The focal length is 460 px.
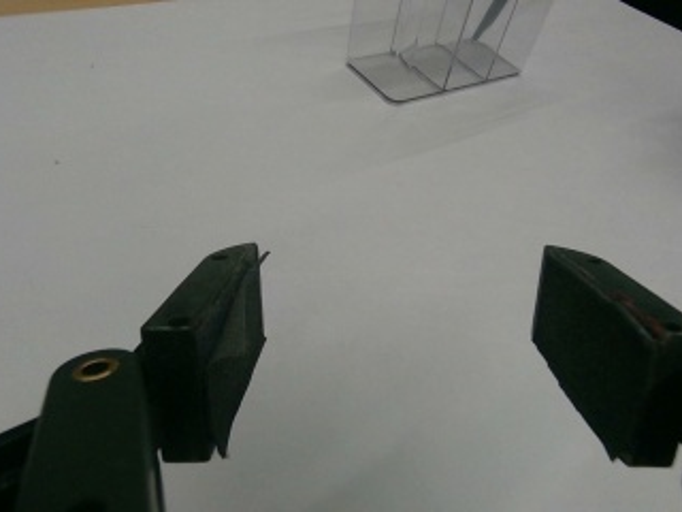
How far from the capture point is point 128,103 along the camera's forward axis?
10.29 inches

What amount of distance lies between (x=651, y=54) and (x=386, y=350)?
16.60 inches

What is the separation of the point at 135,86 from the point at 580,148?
11.04 inches

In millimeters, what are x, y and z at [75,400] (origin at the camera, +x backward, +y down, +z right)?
(-63, 19, -36)

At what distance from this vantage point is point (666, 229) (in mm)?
255

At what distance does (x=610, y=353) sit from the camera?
0.241 feet

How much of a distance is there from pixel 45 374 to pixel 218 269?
0.355ft

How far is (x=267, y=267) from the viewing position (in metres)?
0.200

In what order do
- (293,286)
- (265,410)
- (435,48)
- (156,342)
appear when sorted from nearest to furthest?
(156,342), (265,410), (293,286), (435,48)

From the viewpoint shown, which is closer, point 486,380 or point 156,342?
point 156,342

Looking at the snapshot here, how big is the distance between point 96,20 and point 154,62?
0.222ft

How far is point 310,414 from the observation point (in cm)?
16.0

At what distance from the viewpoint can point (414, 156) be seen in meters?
0.266

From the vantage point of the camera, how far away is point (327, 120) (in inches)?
10.91

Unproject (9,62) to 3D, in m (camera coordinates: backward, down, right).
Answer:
(-0.272, -0.112, -0.192)

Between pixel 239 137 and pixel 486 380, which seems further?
pixel 239 137

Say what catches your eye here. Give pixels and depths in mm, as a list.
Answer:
- box (446, 48): 283 mm

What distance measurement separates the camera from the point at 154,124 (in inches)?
9.94
